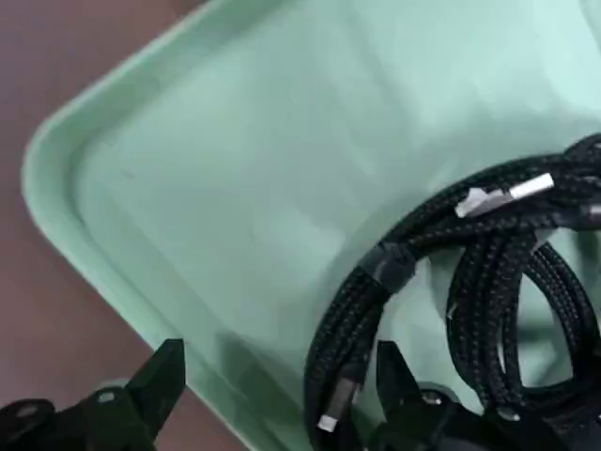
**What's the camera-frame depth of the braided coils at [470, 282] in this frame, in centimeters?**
15.3 cm

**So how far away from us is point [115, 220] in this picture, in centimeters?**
15.8 cm

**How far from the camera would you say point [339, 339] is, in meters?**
0.158 m

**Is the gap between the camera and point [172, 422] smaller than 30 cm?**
yes

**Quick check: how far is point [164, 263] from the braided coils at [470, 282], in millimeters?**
134 mm

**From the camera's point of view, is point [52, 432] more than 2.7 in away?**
yes

